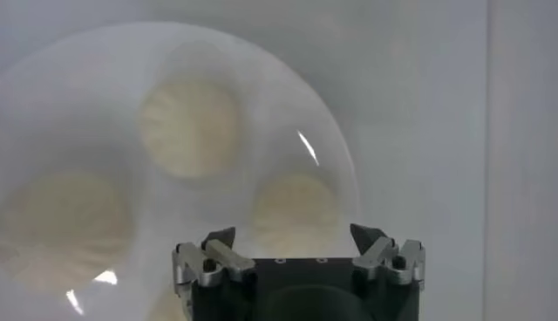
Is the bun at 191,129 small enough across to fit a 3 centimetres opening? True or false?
false
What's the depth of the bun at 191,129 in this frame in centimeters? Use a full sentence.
The bun at 191,129 sits 24.2 centimetres from the camera.
